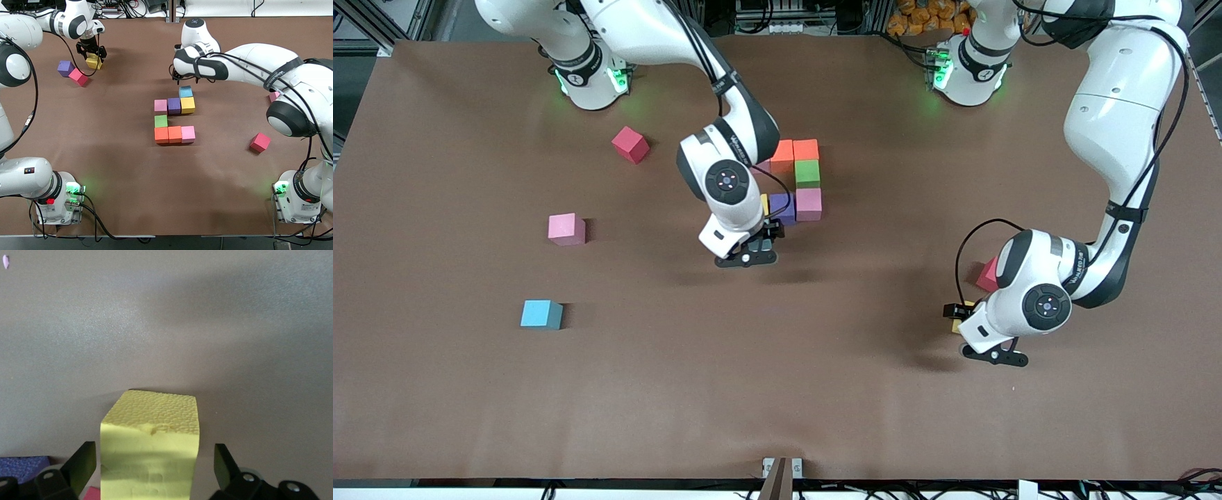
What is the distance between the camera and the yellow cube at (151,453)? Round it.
12 cm.
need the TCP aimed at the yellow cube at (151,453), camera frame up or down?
Up.
